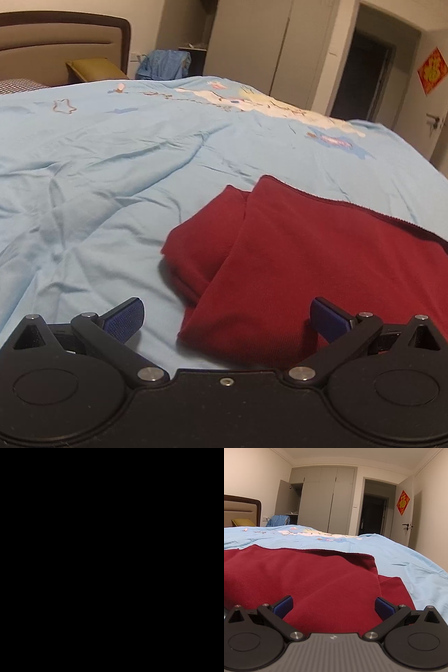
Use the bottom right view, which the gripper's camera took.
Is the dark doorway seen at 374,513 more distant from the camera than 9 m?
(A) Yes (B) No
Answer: B
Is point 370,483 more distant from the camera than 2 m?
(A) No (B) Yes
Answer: B
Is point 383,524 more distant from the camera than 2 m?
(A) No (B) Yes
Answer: B
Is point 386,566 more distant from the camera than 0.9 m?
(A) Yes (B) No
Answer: B
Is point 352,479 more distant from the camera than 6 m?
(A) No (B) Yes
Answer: A
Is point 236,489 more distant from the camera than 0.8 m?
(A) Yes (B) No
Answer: A
